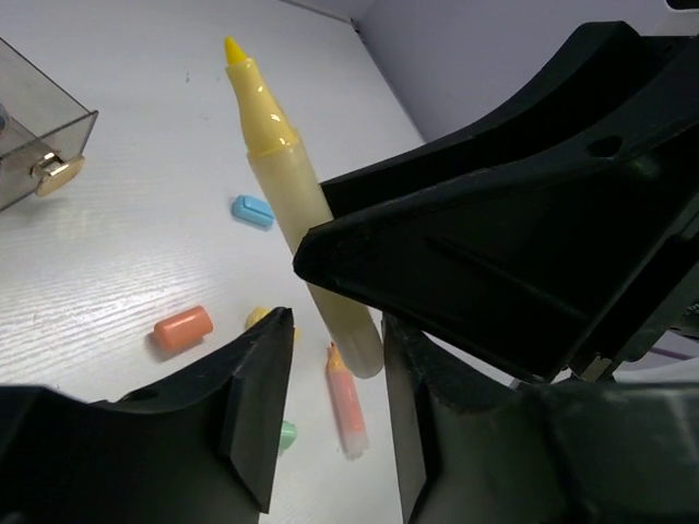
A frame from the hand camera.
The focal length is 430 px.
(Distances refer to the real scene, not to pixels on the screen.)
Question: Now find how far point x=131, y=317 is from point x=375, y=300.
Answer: Roughly 10.3 inches

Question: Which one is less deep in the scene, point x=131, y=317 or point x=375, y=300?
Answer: Point x=375, y=300

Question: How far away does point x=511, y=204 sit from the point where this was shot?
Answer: Roughly 4.0 inches

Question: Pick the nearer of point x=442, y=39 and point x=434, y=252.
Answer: Point x=434, y=252

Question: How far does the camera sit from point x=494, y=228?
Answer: Roughly 4.1 inches

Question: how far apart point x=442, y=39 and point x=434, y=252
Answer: Roughly 32.5 inches

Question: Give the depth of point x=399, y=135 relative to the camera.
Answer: Roughly 29.3 inches

